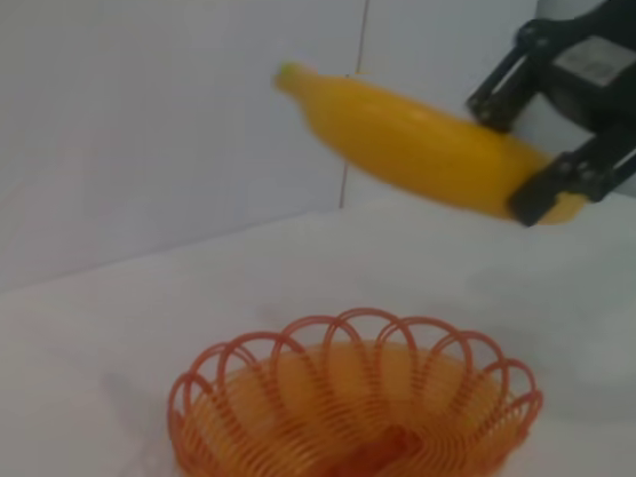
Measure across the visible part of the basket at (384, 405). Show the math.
Actual size ≈ 18.8 cm
Edges: (172, 392), (540, 392)
Size in pixels = 540 - 172 = 368 px
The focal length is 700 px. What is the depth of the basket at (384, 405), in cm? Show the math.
Distance = focal length · actual size / size in pixels = 700 · 18.8 / 368 = 35.8 cm
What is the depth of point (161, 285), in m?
0.50
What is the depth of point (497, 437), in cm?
31.8
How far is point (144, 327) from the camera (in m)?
0.44
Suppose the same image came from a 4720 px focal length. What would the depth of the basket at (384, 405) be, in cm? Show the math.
Distance = focal length · actual size / size in pixels = 4720 · 18.8 / 368 = 241.1 cm
